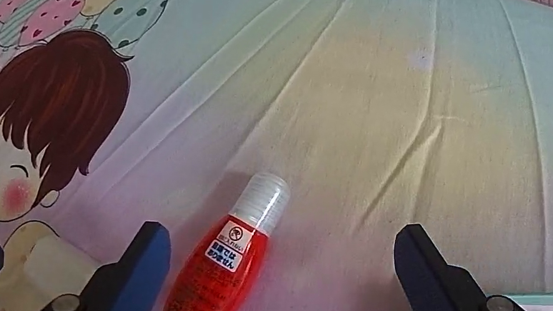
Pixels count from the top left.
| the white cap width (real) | 1.8 cm |
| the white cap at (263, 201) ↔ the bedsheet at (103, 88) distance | 12.8 cm |
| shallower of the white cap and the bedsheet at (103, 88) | the white cap |
